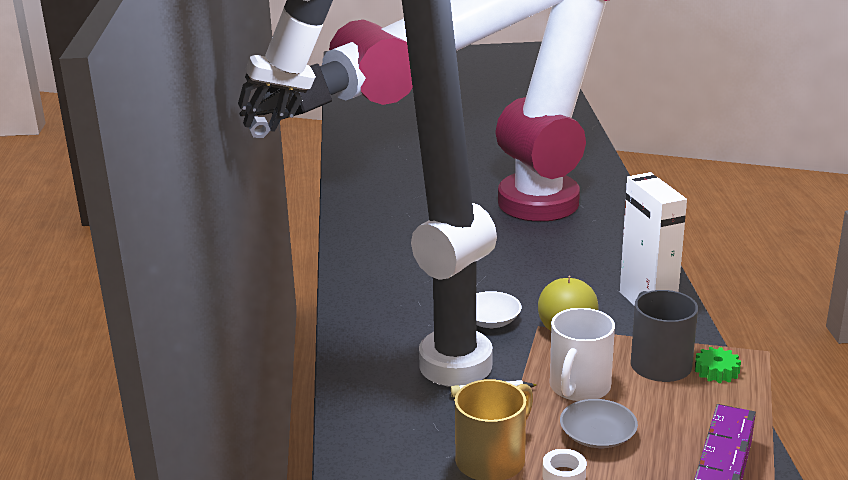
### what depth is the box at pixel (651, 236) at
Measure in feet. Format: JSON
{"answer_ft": 4.9}

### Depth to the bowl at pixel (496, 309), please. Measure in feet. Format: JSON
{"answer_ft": 5.2}

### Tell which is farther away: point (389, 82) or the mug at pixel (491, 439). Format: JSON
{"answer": "point (389, 82)"}

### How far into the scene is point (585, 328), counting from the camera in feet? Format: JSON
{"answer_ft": 4.7}

